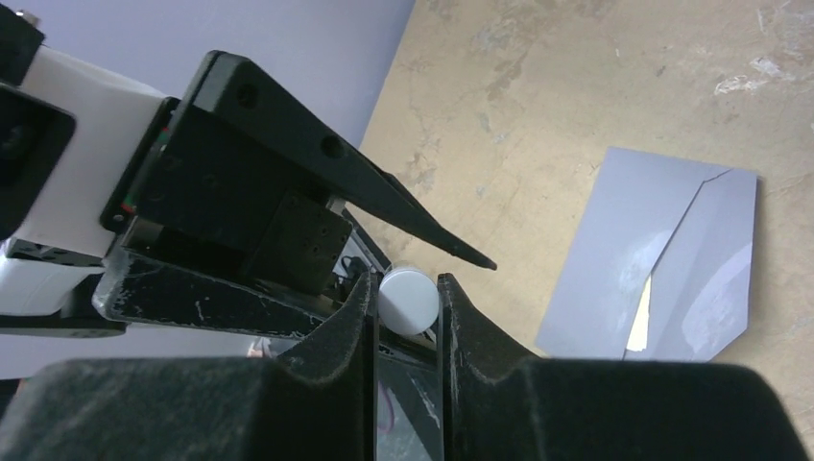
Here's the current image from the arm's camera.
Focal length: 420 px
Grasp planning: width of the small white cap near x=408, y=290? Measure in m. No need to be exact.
The small white cap near x=408, y=290: about 0.02 meters.
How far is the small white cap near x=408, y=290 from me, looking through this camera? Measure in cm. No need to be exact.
The camera is 13 centimeters from the small white cap near x=408, y=290.
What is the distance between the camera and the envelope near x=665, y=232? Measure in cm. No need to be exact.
Maybe 36 centimeters.
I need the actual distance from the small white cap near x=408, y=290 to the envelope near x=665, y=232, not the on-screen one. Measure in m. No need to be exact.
It comes to 0.32 meters.
